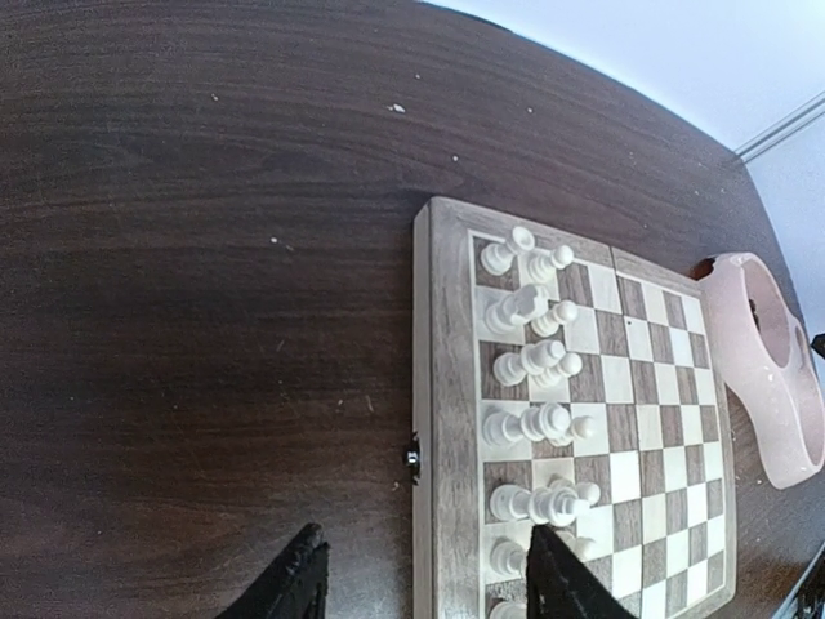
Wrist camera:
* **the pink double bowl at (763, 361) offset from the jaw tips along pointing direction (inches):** 8.8
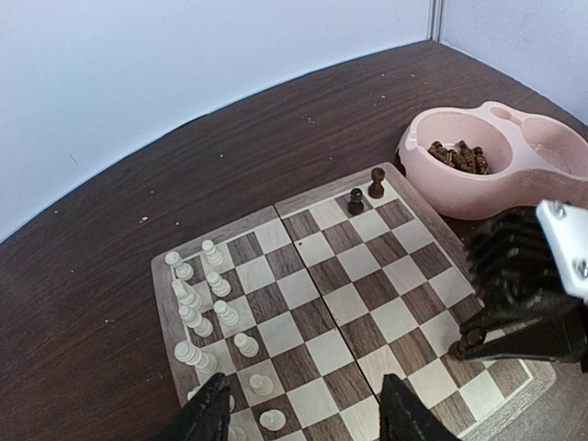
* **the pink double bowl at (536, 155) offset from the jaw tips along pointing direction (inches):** 9.5
